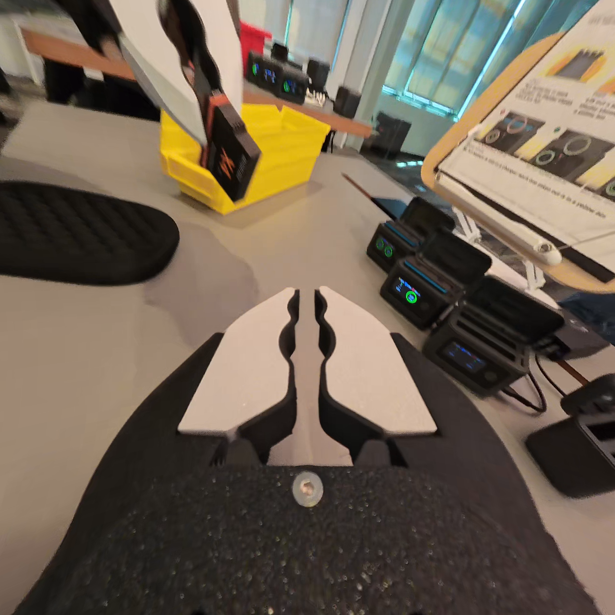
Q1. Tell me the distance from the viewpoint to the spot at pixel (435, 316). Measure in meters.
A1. The depth is 0.286 meters.

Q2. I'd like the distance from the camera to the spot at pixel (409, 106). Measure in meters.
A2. It's about 4.183 meters away.

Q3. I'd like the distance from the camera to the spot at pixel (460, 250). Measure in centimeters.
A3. 29.6 centimeters or so.

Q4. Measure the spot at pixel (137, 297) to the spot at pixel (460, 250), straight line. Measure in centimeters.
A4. Best guess: 33.7 centimeters.

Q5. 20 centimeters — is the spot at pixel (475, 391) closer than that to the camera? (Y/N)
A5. N

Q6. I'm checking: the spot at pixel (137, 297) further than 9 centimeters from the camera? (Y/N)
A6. Y

